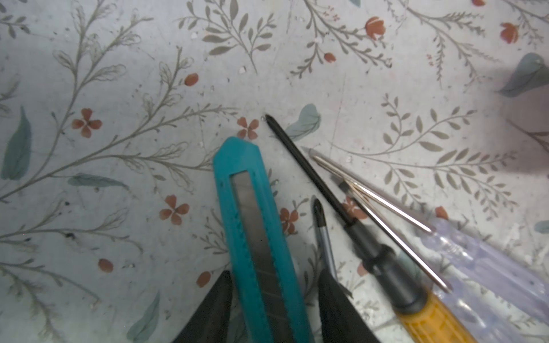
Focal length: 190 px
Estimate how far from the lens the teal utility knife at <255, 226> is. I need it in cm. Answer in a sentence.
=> In this image, the depth of the teal utility knife at <255, 226> is roughly 9.0 cm.
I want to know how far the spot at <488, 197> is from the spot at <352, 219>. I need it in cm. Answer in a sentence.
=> The distance from the spot at <488, 197> to the spot at <352, 219> is 7.9 cm.
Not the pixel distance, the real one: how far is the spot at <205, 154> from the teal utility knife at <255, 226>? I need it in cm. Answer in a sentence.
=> Between the spot at <205, 154> and the teal utility knife at <255, 226>, the distance is 4.4 cm.
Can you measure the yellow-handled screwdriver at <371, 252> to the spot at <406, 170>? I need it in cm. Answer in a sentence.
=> Measured in 3D, the distance from the yellow-handled screwdriver at <371, 252> to the spot at <406, 170> is 4.6 cm.
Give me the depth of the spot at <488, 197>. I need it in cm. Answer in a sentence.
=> From the lens, the spot at <488, 197> is about 10.4 cm away.
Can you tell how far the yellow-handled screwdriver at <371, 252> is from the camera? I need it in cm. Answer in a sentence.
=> The yellow-handled screwdriver at <371, 252> lies at roughly 9.0 cm from the camera.
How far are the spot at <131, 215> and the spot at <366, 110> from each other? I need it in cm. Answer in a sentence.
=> In the real scene, the spot at <131, 215> and the spot at <366, 110> are separated by 13.4 cm, point to point.
